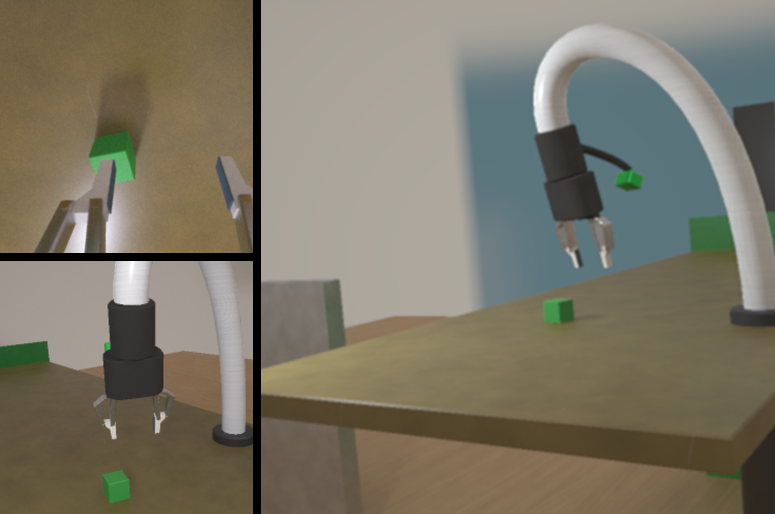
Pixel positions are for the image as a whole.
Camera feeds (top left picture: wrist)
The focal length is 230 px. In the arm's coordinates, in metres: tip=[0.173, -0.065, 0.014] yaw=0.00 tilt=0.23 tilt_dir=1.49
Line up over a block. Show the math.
Block: at (116, 151)
Spot straight below the gripper: (157, 108)
Gap right in the image: about -0.038 m
Gap up in the image: about -0.025 m
Image right, in the arm's axes = (cos(yaw), sin(yaw)) = (cos(0.00), sin(0.00)) = (1.000, 0.000)
Image up, in the arm's axes = (-sin(yaw), cos(yaw)) = (0.000, 1.000)
Move = gap right * image right + gap up * image up = -0.038 * (1.000, 0.000) + (-0.025) * (0.000, 1.000) = (-0.038, -0.025) m
Goal = tip + move = (0.173, -0.065) + (-0.038, -0.025) = (0.135, -0.090) m
Distance to move = sqrt((-0.038)^2 + (-0.025)^2) = 0.045 m
Lined up before moving (within 0.02 m)? 0.045 >= 0.02, so no
